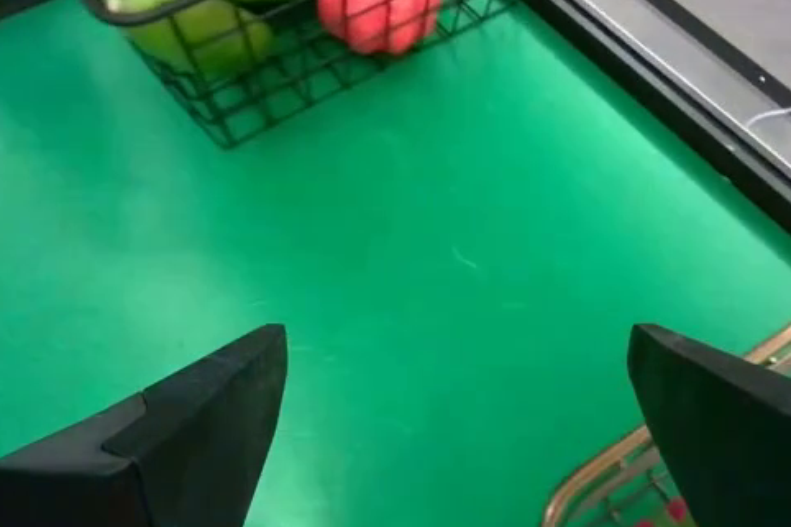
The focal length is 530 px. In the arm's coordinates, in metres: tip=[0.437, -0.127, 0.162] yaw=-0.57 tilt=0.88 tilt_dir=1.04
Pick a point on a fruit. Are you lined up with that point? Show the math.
Fruit: at (378, 4)
Spot straight below the gripper: (463, 473)
Error right in the image ≈ -0.041 m
Error up in the image ≈ 0.240 m
Image right, in the arm's axes = (cos(yaw), sin(yaw)) = (cos(-0.57), sin(-0.57)) = (0.842, -0.540)
Image up, in the arm's axes = (-sin(yaw), cos(yaw)) = (0.540, 0.842)
Move = error right × image right + error up × image up = -0.041 × (0.842, -0.540) + 0.240 × (0.540, 0.842) = (0.095, 0.224) m
Goal = tip + move = (0.437, -0.127) + (0.095, 0.224) = (0.532, 0.097) m
Length of the move = √(0.095² + 0.224²) = 0.243 m
Lined up (within 0.02 m)? 0.243 ≥ 0.02, so no
